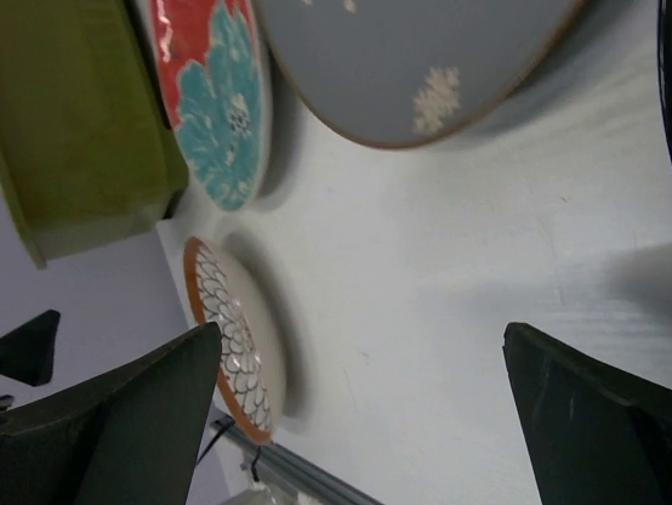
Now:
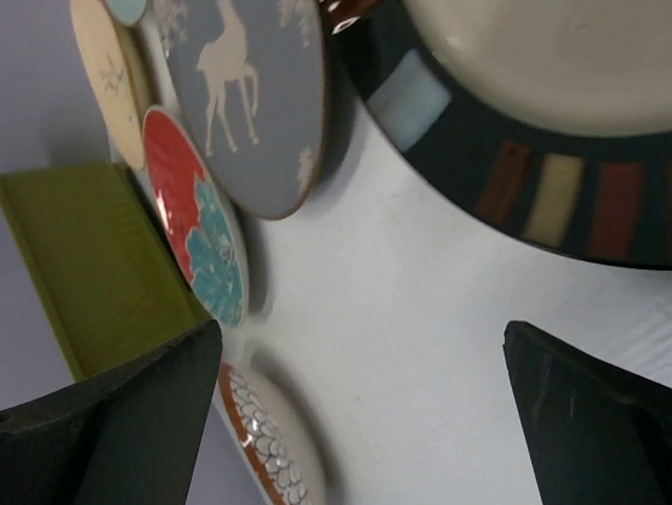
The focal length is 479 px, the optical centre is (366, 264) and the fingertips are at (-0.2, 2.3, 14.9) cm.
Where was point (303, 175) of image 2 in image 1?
[429, 106]
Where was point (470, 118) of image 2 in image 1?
out of view
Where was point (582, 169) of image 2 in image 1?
out of view
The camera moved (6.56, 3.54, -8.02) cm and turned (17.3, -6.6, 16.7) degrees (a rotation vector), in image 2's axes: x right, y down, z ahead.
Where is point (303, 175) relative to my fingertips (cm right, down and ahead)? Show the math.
Same point in image 1: (429, 106)
Lens distortion: small
Without the rotation = (429, 106) rotated by (-17.3, 6.6, -16.7) degrees = (455, 234)
Parallax in x = 455 - 303 = 152 px
Pixels from centre = 455 - 366 = 89 px
Depth = (focal length · move right - pixels from centre · move ahead) / parallax = (479 · 6.56 - 89 · (-8.02)) / 152 = (3142.24 - (-713.78)) / 152 = 3856.02 / 152 = 25.4 cm
Right of the camera = (x - centre x) · depth / focal length = (303 - 366) · 25.4 / 479 = -3.3 cm
Down from the camera = (y - centre y) · depth / focal length = (175 - 264) · 25.4 / 479 = -4.7 cm
Offset = (right, down, depth) - fingertips = (-3.3, -4.7, 25.4) - (-0.2, 2.3, 14.9) = (-3.1, -7.0, 10.5) cm
Would the fingertips close on that exact spot? no
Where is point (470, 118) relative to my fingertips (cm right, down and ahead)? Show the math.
Same point in image 1: out of view, so can't triangulate
Depth by eye ≈ 15.7 cm
Right of the camera = (x - centre x) · depth / focal length = (470 - 366) · 15.7 / 479 = 3.4 cm
Down from the camera = (y - centre y) · depth / focal length = (118 - 264) · 15.7 / 479 = -4.8 cm
Offset = (right, down, depth) - fingertips = (3.4, -4.8, 15.7) - (-0.2, 2.3, 14.9) = (3.6, -7.1, 0.8) cm
Would the fingertips close on that exact spot? no
